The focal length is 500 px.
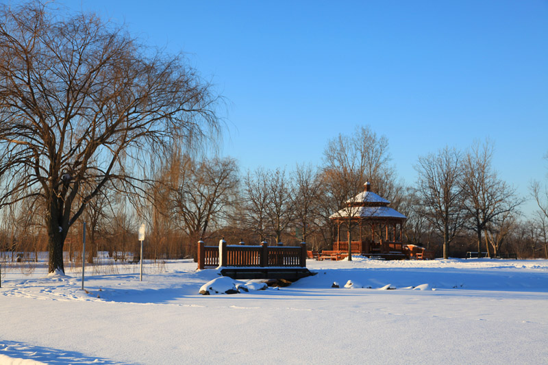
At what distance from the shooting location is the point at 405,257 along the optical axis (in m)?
37.6

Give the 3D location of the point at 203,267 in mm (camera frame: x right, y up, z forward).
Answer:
(-3018, -3615, 21438)

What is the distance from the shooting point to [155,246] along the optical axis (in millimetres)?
18562

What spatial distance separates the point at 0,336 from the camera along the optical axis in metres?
7.45

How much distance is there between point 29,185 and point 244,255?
9.40 metres

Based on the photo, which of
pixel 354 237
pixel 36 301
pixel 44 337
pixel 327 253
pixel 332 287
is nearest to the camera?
pixel 44 337

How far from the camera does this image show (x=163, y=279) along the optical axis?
17922 millimetres

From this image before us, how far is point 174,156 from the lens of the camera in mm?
17234

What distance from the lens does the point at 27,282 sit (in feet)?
53.1

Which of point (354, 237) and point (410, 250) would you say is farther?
point (354, 237)

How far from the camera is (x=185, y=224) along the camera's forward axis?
44500mm

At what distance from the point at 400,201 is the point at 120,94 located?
48.6m

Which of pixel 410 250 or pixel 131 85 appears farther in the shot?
pixel 410 250

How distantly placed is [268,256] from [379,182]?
116 ft

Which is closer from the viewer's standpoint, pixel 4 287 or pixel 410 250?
pixel 4 287

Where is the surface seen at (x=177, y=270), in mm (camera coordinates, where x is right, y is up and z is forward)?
(-4532, -4129, 23719)

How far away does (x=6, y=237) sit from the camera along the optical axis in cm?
1589

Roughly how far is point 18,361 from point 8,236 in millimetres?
11457

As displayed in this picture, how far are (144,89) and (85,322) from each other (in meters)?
10.3

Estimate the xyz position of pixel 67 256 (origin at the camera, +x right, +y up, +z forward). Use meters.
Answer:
(-8.59, -3.08, 20.94)

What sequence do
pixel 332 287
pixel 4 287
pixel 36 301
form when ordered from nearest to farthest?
1. pixel 36 301
2. pixel 4 287
3. pixel 332 287

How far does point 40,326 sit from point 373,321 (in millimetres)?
5633

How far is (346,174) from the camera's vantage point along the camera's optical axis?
41969mm
